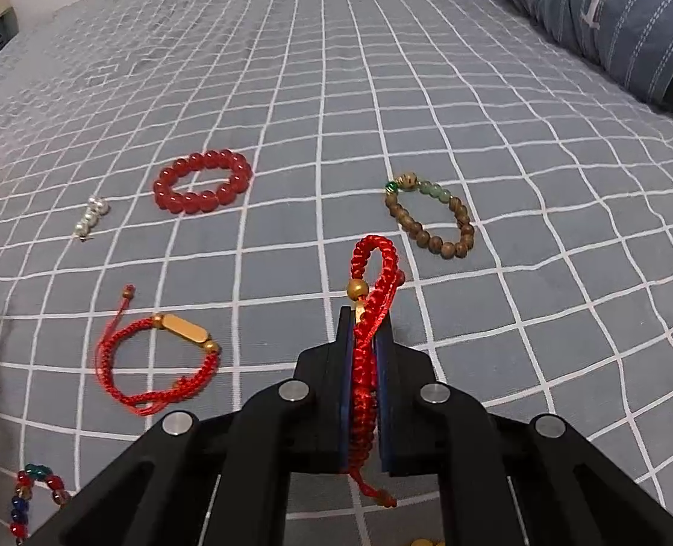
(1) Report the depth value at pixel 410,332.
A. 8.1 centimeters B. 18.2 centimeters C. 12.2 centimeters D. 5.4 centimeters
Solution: B
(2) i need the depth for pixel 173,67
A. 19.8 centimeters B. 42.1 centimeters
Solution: B
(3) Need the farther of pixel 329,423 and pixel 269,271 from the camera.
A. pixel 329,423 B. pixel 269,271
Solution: B
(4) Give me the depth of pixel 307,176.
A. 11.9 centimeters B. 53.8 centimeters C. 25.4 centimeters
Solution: C
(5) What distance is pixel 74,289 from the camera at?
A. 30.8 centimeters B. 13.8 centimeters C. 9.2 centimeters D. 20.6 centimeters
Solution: D
